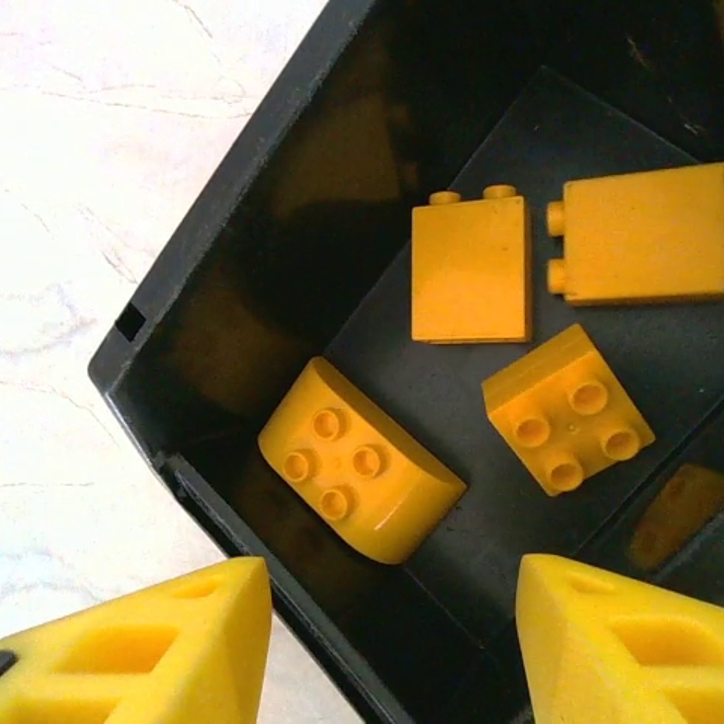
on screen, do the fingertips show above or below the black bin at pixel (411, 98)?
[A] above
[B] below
[B] below
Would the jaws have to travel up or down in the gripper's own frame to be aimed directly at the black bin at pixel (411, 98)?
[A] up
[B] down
[A] up
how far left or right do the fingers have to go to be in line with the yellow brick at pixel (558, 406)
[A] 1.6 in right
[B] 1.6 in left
[A] 1.6 in right
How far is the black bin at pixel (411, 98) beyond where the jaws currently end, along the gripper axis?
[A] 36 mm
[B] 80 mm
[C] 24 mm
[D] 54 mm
[B] 80 mm
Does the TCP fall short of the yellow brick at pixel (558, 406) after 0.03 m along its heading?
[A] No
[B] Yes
[B] Yes
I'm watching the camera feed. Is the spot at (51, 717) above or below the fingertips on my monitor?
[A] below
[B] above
[A] below
